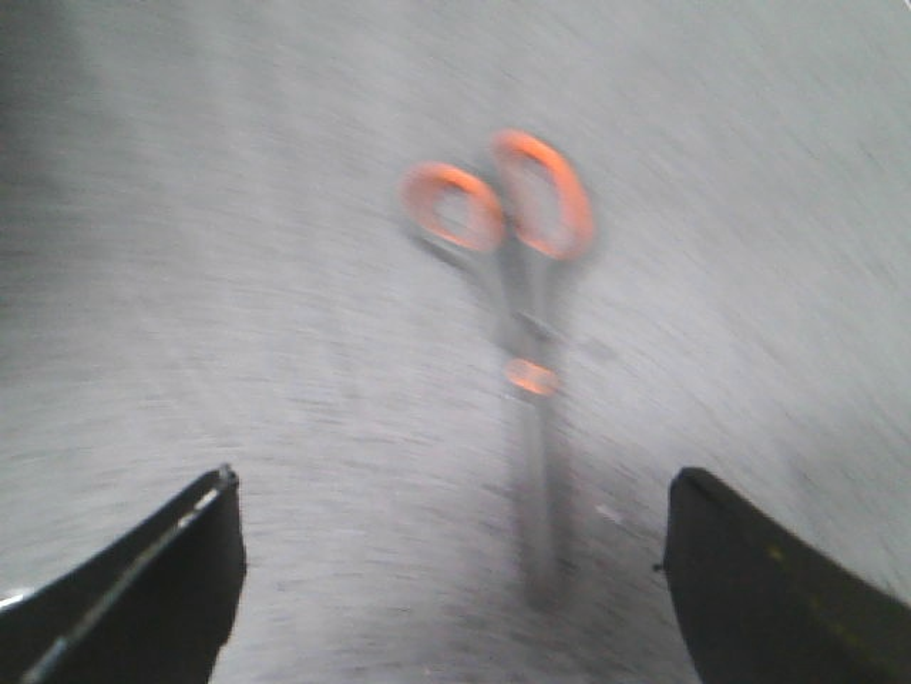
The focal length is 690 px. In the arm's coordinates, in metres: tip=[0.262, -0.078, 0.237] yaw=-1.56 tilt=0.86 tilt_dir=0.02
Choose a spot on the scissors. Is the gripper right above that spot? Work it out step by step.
Scissors: at (517, 267)
Spot straight below the gripper: (473, 611)
Error right in the image ≈ 0.021 m
Error up in the image ≈ 0.124 m
Image right, in the arm's axes = (cos(yaw), sin(yaw)) = (cos(-1.56), sin(-1.56)) = (0.011, -1.000)
Image up, in the arm's axes = (-sin(yaw), cos(yaw)) = (1.000, 0.011)
Move = error right × image right + error up × image up = 0.021 × (0.011, -1.000) + 0.124 × (1.000, 0.011) = (0.124, -0.020) m
Target = tip + move = (0.262, -0.078) + (0.124, -0.020) = (0.386, -0.098) m
Distance to move = √(0.124² + (-0.020)²) = 0.126 m
Lined up (within 0.02 m)? 0.126 ≥ 0.02, so no
